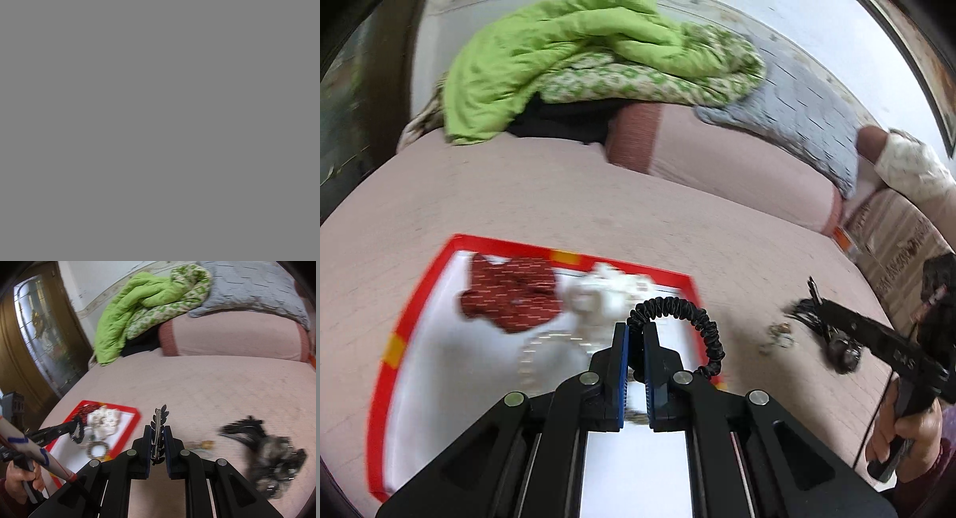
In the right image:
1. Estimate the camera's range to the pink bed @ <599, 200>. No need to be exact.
approx. 380 mm
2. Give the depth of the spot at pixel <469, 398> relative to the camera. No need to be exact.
approx. 128 mm
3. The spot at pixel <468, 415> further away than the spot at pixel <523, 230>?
no
